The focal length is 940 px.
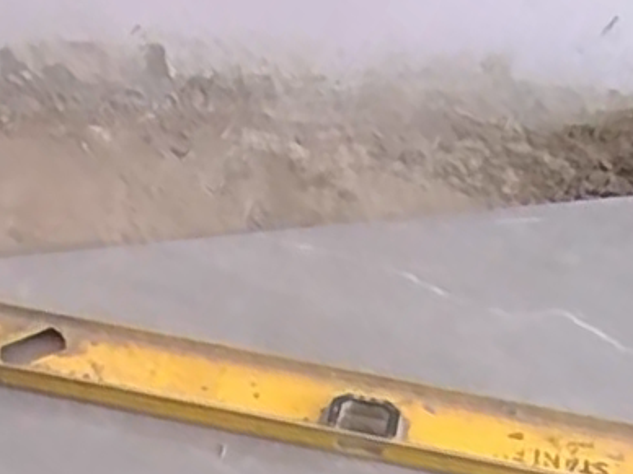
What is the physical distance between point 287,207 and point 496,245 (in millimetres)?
176

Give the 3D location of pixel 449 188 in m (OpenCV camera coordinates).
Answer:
(0.119, -0.043, 0.835)

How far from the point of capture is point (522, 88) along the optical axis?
87.4 cm

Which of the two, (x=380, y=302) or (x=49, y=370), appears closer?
(x=49, y=370)

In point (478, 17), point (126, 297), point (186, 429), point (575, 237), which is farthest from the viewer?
point (478, 17)

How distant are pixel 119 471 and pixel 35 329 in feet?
0.40

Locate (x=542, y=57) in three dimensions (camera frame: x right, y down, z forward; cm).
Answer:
(21.2, -16.8, 88.0)

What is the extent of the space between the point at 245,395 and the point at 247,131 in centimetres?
31.4

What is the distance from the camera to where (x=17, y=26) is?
0.81 m

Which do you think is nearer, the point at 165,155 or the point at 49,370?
the point at 49,370

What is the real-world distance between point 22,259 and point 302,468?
27.5 cm

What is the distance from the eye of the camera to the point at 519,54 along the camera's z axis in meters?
0.89

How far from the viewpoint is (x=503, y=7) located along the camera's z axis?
844 millimetres

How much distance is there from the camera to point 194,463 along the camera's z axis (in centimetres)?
56.9

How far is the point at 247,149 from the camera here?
2.721 feet

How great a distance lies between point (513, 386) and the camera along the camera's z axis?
629mm

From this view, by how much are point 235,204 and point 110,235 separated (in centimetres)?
10.5

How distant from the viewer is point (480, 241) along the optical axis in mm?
747

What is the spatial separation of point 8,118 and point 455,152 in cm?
40.2

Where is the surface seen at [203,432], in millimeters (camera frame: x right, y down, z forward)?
(-70, 122, 582)

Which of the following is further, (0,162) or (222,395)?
(0,162)

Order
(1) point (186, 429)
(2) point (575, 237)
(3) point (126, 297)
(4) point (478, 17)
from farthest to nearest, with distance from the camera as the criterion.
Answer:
(4) point (478, 17) > (2) point (575, 237) > (3) point (126, 297) > (1) point (186, 429)

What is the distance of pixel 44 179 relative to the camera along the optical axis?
789 mm
